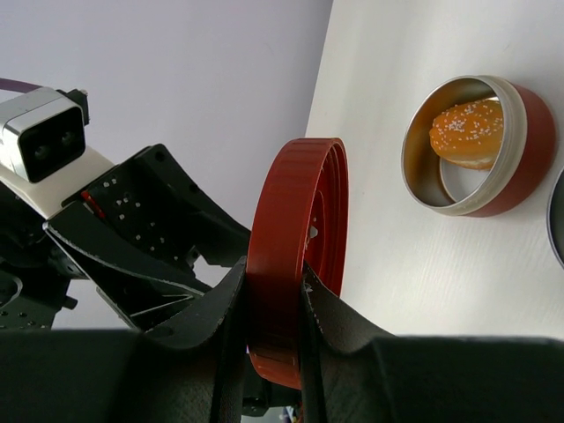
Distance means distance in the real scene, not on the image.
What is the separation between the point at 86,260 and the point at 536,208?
0.314 m

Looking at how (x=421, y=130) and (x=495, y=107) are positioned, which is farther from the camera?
(x=421, y=130)

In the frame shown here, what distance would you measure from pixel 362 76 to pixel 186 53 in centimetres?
36.3

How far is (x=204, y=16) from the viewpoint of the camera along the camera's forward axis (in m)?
0.668

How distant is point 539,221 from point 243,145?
1.968 feet

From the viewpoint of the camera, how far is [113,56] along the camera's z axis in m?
0.645

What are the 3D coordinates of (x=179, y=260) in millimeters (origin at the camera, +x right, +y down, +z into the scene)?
(-73, 33, 246)

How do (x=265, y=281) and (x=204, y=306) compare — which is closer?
(x=204, y=306)

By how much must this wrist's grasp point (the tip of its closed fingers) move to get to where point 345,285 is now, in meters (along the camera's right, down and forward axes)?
(0.099, 0.085, 0.364)

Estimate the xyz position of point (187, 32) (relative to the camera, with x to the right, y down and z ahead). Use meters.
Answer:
(-0.185, -0.356, 0.668)

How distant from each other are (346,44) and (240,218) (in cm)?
42.9

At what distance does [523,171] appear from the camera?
0.801 feet

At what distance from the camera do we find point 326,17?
2.403ft

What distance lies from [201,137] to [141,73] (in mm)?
165

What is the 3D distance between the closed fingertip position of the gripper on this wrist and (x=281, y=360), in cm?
4.2

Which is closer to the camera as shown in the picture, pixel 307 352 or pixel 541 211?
pixel 307 352

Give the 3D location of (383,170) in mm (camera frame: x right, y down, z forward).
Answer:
(133, -58, 452)

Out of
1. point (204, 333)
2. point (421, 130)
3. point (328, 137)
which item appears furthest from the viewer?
point (328, 137)

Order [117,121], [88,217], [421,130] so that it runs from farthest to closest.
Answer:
[117,121], [421,130], [88,217]

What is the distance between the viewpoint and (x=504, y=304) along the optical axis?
0.278 metres

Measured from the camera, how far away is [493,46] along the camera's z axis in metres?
0.312

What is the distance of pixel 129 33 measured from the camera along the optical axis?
0.642 meters

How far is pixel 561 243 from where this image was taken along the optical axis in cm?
20.0

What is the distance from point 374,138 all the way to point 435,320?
25.5cm

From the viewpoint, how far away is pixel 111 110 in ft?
2.201

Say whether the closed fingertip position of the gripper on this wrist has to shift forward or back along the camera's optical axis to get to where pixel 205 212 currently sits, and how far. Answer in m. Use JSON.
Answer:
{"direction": "forward", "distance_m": 0.081}

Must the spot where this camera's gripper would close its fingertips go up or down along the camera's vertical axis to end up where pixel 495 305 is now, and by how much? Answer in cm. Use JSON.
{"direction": "down", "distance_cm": 5.5}
